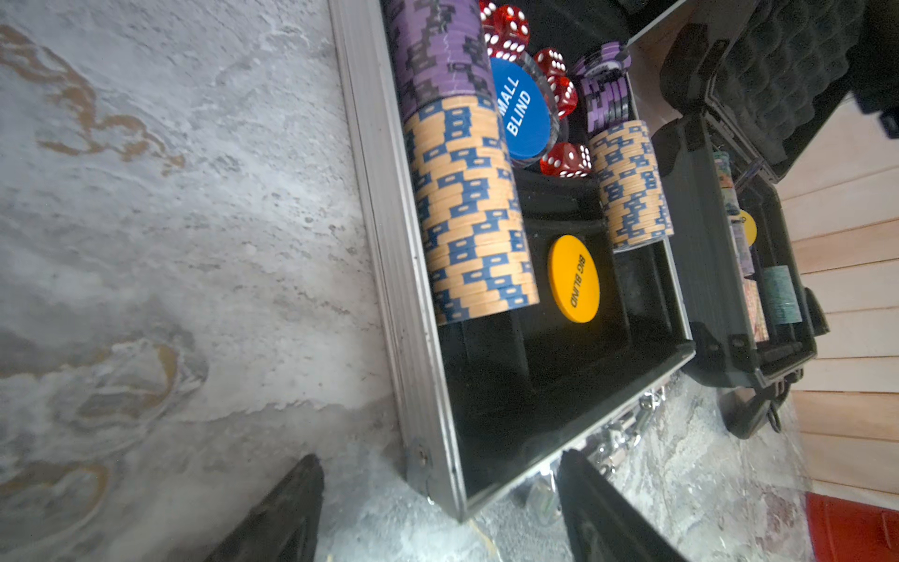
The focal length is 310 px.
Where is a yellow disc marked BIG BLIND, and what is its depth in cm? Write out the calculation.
Position in the image: (572, 268)
Endpoints: (565, 235), (582, 322)
Size in the image = √((582 − 565)² + (322 − 235)²) = 89 px
Real size ≈ 4.5 cm
Depth = focal length × real size / size in the image = 310 × 4.5 / 89 = 15.7 cm
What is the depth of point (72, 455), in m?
0.071
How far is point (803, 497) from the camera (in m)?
0.436
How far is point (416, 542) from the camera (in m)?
0.112
